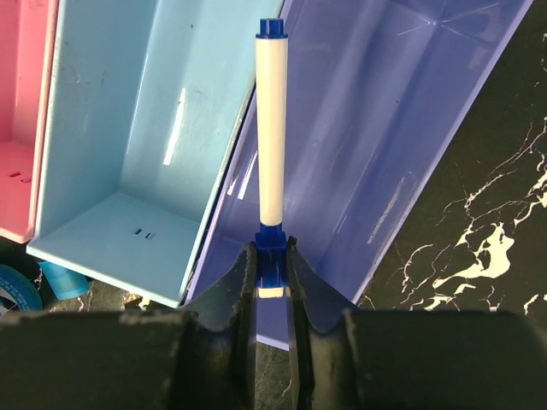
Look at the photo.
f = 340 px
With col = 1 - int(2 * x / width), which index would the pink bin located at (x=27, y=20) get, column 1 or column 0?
Column 1
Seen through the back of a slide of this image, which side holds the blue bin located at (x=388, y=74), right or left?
Left
